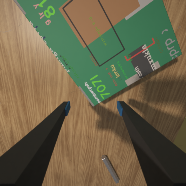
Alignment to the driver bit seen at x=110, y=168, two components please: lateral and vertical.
3.0 cm right and 14.5 cm down to line up with the driver bit seen at x=110, y=168.
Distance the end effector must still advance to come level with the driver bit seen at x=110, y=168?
2.9 cm or so.
